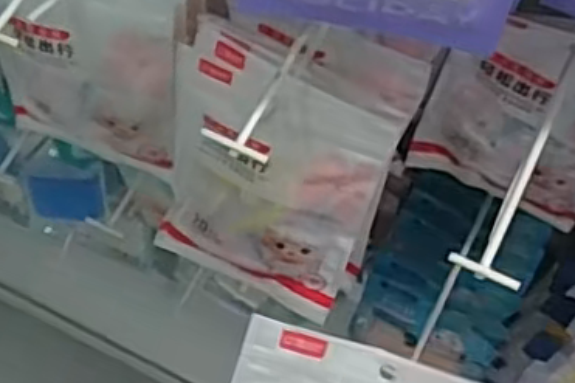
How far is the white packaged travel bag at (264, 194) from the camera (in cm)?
66.7
